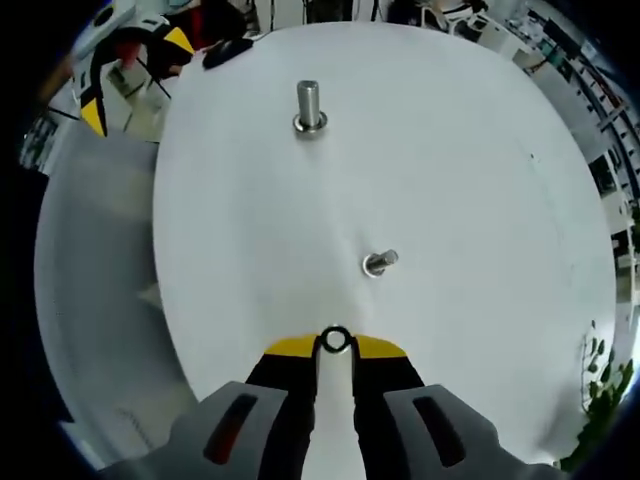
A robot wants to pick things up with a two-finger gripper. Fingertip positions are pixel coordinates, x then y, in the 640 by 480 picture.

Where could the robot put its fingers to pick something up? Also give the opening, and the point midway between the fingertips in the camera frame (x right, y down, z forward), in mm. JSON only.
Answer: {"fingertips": [[366, 286], [391, 238]], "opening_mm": 43, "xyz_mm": [40, 13, 160]}

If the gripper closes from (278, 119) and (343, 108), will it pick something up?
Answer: Yes

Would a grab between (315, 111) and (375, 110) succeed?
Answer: No

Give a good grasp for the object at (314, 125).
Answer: [[279, 112], [339, 108]]

